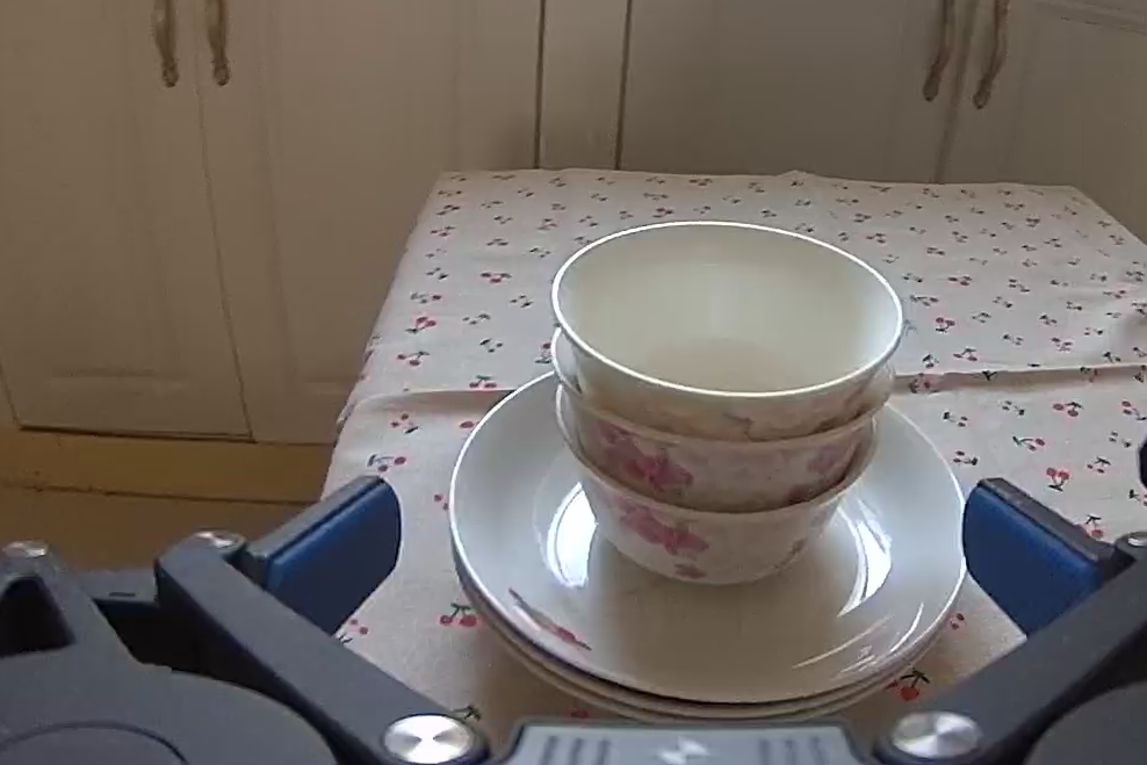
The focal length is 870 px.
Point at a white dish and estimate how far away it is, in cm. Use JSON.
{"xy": [714, 331], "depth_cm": 31.2}
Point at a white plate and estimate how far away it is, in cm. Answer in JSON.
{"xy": [868, 593], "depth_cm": 27.3}
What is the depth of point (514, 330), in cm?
46.1
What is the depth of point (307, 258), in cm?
90.8
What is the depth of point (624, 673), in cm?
23.6
